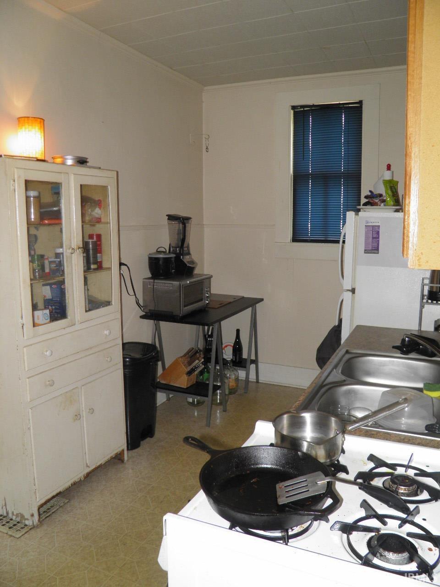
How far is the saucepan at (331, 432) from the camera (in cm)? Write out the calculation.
Opposite edges: (273, 420), (408, 405)
Actual span ≈ 33.9 cm
Span in the image = √((408 - 273)² + (420 - 405)²) = 136 px
Focal length ≈ 480 px
Depth = focal length · actual span / span in the image = 480 · 33.9 / 136 = 119.6 cm
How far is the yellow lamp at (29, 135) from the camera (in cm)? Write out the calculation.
Opposite edges: (30, 116), (31, 158)
Actual span ≈ 19.8 cm
Span in the image = √((31 - 30)² + (158 - 116)²) = 42 px
Depth = focal length · actual span / span in the image = 480 · 19.8 / 42 = 226.3 cm
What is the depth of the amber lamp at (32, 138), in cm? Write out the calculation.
Opposite edges: (30, 116), (31, 158)
Actual span ≈ 20.0 cm
Span in the image = √((31 - 30)² + (158 - 116)²) = 42 px
Depth = focal length · actual span / span in the image = 480 · 20.0 / 42 = 228.6 cm
